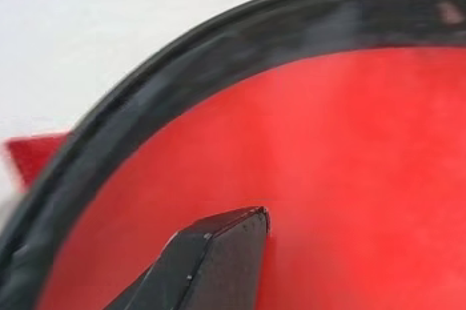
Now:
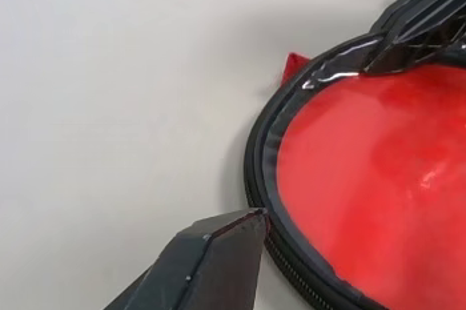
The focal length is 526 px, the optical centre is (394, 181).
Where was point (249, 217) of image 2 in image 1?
on the gripper
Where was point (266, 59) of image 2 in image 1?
[10, 130]
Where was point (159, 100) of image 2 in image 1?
out of view
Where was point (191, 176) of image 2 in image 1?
out of view
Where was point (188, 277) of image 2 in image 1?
on the gripper
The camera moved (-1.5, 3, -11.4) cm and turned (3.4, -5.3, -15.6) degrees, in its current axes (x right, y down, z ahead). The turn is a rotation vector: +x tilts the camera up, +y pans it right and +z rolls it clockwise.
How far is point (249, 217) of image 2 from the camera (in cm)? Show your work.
In image 1: it moves with the camera, so can't triangulate
Estimated depth ≈ 9.4 cm
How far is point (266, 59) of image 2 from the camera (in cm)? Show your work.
In image 1: (10, 130)
Lens distortion: too large to triangulate
Estimated depth ≈ 24.8 cm
